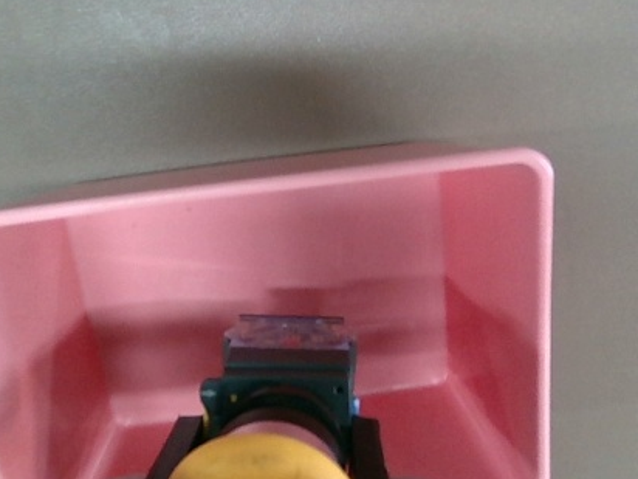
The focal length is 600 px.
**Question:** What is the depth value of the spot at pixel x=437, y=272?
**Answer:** 21.7 centimetres

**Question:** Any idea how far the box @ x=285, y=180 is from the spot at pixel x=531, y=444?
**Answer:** 10.3 centimetres

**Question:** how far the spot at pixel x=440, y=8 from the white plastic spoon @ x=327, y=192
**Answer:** I can't spot any white plastic spoon.

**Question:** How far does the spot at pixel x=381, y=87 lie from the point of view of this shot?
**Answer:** 19.8 centimetres

